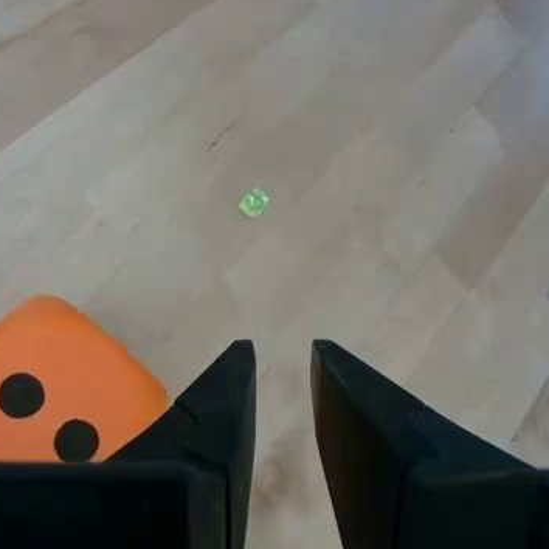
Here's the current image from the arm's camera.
1. From the tips of the fingers, how far forward along the approach axis is the tiny green die at [255, 203] in centimetres? No need to be exact.
about 22 centimetres
